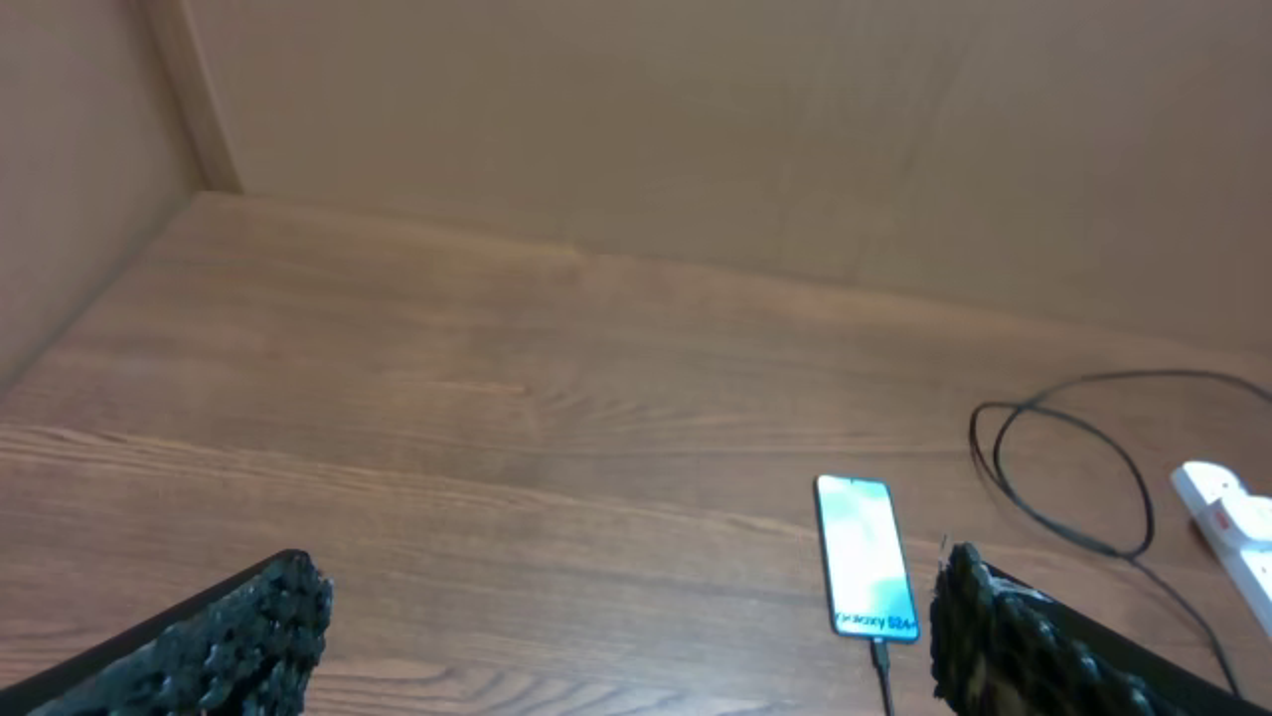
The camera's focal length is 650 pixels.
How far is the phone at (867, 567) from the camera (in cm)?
63.4
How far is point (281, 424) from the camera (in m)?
0.62
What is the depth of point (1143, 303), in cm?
88.0
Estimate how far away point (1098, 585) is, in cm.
61.8
